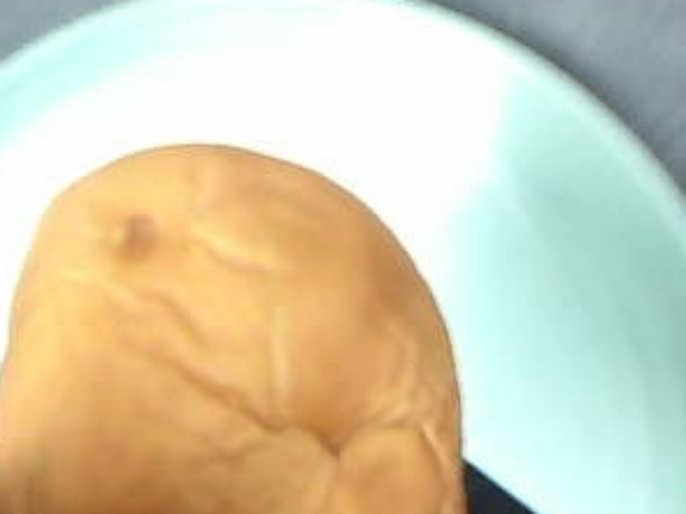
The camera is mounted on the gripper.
Question: What is the distance between the potato at (x=224, y=468) and the green plate at (x=612, y=277), measured point to point? In cm, please. A rough figure will do. Spell it out.
Answer: Sixteen centimetres

Question: depth from camera for the potato at (x=224, y=468)
In cm, please. A rough figure will do. Spell it out.
Answer: Nine centimetres

Question: The surface at (x=298, y=101) is how far from the camera? In cm, please. A rough figure will do. Spell it out.
Answer: Twenty-four centimetres

Question: What's the as-the-crow-flies distance from the surface at (x=429, y=491) to the surface at (x=661, y=347)? In cm, please. A rough figure will do. Spell it out.
Answer: Fifteen centimetres

